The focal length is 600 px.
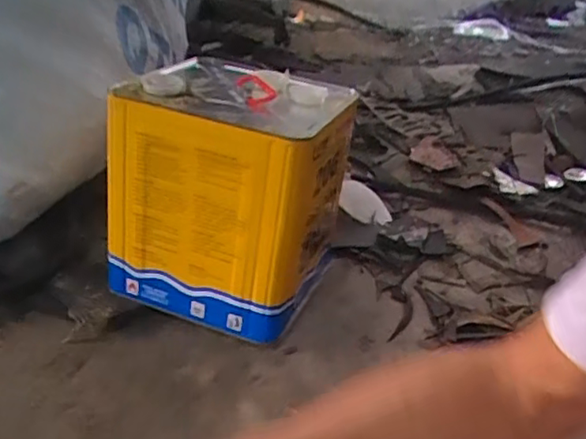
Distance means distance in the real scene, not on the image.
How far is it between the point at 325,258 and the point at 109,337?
0.298m

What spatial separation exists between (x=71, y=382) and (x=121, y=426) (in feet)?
0.248

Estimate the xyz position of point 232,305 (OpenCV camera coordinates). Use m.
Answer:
(-0.069, 0.098, 0.688)

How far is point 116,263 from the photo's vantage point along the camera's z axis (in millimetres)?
733

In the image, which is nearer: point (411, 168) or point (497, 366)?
point (497, 366)

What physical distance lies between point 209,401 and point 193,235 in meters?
0.179

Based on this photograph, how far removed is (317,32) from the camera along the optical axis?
5.502ft

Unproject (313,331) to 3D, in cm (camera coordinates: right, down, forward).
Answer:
(2.5, 13.6, 73.4)

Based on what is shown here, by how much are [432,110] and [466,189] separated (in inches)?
14.29

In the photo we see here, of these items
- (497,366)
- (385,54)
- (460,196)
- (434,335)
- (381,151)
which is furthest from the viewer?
(385,54)

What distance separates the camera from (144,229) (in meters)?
0.693

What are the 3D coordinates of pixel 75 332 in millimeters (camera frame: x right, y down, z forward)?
(-253, 132, 701)

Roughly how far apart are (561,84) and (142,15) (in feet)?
3.352

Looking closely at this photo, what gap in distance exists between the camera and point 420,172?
112.2 cm

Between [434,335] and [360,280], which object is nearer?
[434,335]

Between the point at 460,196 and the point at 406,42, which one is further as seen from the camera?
the point at 406,42

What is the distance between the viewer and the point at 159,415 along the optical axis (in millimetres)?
624

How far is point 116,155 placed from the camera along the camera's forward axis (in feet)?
2.197

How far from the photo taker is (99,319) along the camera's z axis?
0.716m

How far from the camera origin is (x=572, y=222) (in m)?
1.004

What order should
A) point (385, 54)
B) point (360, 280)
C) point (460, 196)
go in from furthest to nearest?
point (385, 54) → point (460, 196) → point (360, 280)

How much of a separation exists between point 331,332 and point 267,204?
208 millimetres

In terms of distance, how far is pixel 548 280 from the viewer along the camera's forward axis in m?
0.872
